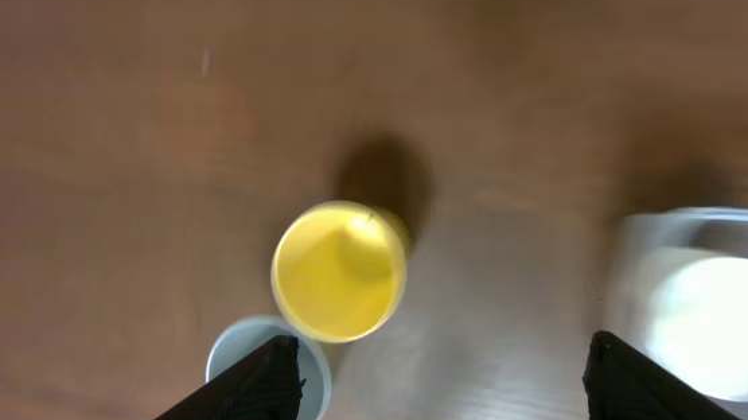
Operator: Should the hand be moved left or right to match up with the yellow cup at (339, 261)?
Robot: Left, no doubt.
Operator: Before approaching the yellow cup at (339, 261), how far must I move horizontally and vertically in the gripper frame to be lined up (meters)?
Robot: It's 0.07 meters to the left and 0.11 meters down.
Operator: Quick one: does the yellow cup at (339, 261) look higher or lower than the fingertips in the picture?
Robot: In the picture, the yellow cup at (339, 261) appears higher than the fingertips.
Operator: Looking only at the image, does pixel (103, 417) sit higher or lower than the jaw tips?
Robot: In the image, pixel (103, 417) appears lower than the jaw tips.
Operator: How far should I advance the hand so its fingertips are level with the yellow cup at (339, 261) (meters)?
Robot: Something like 0.19 meters.
